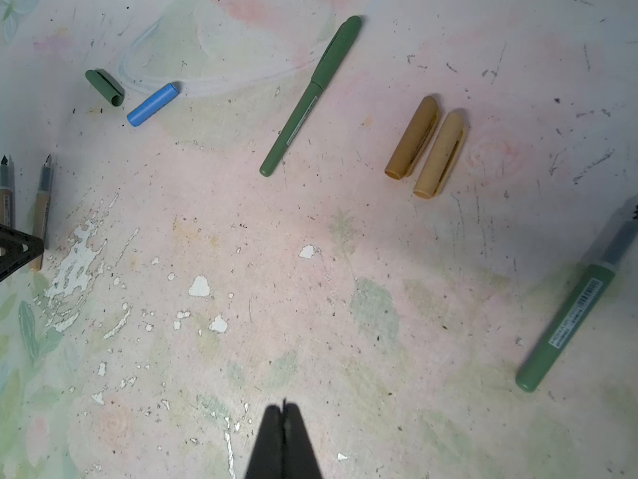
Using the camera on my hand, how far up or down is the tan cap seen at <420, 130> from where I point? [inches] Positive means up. +1.9
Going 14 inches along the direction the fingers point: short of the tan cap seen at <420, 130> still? no
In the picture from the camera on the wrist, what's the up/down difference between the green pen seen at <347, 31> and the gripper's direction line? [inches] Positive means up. +4.4
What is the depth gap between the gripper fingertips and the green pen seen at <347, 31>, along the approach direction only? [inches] 9.4
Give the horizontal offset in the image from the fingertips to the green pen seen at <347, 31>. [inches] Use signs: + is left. -2.4
